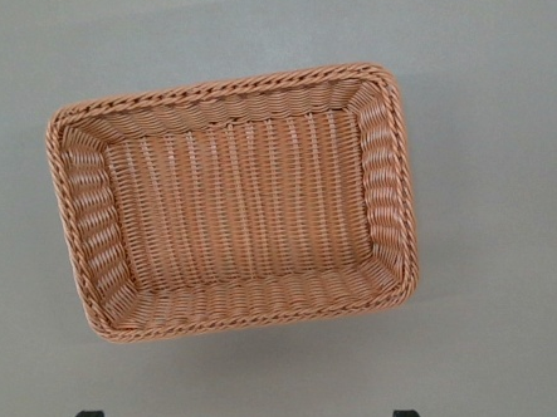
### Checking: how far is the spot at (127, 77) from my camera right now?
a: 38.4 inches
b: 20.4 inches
b

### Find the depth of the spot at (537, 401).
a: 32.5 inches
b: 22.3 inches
b

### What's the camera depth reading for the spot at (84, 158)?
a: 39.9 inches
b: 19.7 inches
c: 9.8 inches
b

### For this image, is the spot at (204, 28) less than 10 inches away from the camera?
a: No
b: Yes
a

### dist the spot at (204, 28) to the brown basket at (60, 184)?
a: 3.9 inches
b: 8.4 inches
b

